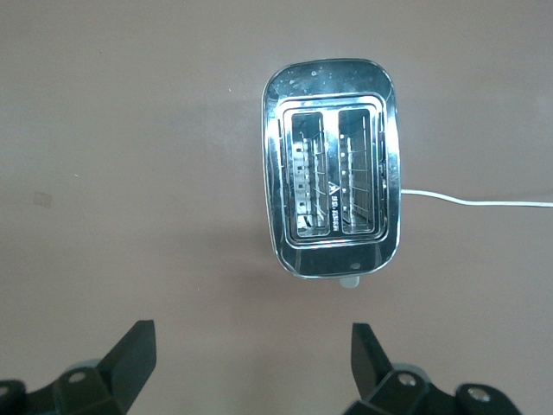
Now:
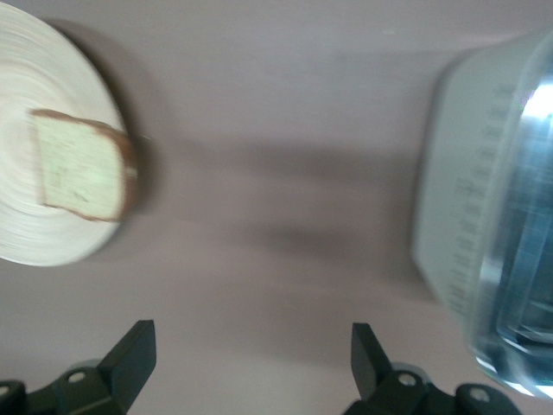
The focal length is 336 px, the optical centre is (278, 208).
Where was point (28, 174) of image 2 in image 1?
out of view
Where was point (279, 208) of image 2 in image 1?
[178, 213]
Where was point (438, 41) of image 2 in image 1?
[260, 93]
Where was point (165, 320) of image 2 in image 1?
[101, 319]
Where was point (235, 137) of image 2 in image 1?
[141, 167]
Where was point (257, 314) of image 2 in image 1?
[174, 300]
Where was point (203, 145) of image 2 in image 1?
[119, 175]
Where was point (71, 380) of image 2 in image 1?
on the gripper
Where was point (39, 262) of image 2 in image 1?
out of view
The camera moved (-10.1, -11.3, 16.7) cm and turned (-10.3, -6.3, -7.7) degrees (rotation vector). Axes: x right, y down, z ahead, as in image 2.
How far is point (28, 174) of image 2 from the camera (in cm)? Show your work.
Match in image 1: out of view, so can't triangulate
Estimated depth ≈ 42.9 cm
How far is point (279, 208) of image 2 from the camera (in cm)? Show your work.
Match in image 1: (178, 213)
Lens distortion: small
Without the rotation = (178, 213) rotated by (10.3, 6.3, 7.7) degrees = (220, 142)
Parallax in y = 142 - 208 = -66 px
Pixels from centre = 142 - 208 = -66 px
Depth = (focal length · move down - pixels from centre · move ahead) / parallax = (336 · (-11.3) - (-66) · 16.7) / (-66) = (-3796.8 - (-1102.2)) / (-66) = -2694.6 / (-66) = 40.8 cm
